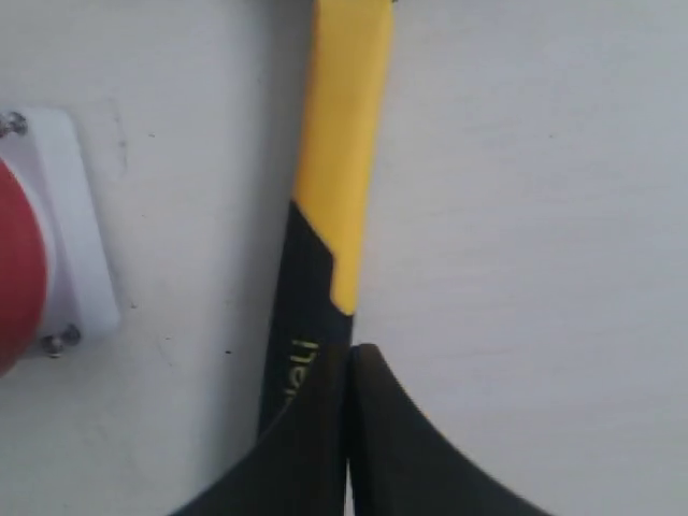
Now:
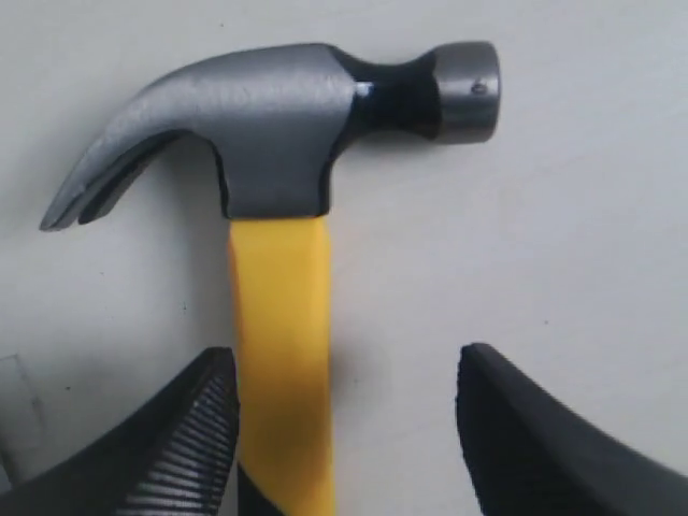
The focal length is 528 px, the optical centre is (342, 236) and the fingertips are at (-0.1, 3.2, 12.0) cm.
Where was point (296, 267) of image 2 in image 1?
[365, 34]
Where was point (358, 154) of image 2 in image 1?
out of view
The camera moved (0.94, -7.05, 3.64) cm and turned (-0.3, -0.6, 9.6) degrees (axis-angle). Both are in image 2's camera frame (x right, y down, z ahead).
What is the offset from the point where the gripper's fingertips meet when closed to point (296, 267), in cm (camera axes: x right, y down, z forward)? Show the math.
In image 1: (365, 34)
Lens distortion: small
With the camera's turn undone = (365, 34) rotated by (0.3, 0.6, -9.6) degrees = (336, 29)
Disparity in y = 29 − 267 = -238 px
Pixels from centre = 29 − 236 = -207 px
Depth = (focal length × move down − pixels from centre × move ahead) ÷ disparity = (528 × (-7.05) − (-207) × 3.64) ÷ (-238) = (-3722.4 − (-753.48)) ÷ (-238) = -2968.92 ÷ (-238) = 12.5 cm
Right of the camera = (x − centre x) × depth ÷ focal length = (296 − 342) × 12.5 ÷ 528 = -1.1 cm
Down from the camera = (y − centre y) × depth ÷ focal length = (267 − 236) × 12.5 ÷ 528 = 0.7 cm
Offset = (right, down, depth) − fingertips = (-1.1, 0.7, 12.5) − (-0.1, 3.2, 12.0) = (-1.0, -2.5, 0.5) cm
Between the fingers? no
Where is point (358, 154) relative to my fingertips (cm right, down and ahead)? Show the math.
In image 1: out of view, so can't triangulate
Estimated depth ≈ 14.6 cm
Right of the camera = (x − centre x) × depth ÷ focal length = (358 − 342) × 14.6 ÷ 528 = 0.4 cm
Down from the camera = (y − centre y) × depth ÷ focal length = (154 − 236) × 14.6 ÷ 528 = -2.3 cm
Offset = (right, down, depth) − fingertips = (0.4, -2.3, 14.6) − (-0.1, 3.2, 12.0) = (0.5, -5.5, 2.6) cm
Between the fingers? no
